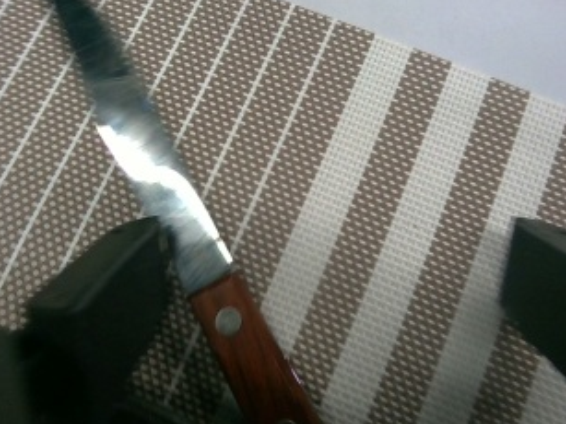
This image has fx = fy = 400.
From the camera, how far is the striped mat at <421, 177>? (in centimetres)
10.3 cm.
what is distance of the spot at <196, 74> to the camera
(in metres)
The depth is 0.110 m.
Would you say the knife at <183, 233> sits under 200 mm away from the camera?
Yes.
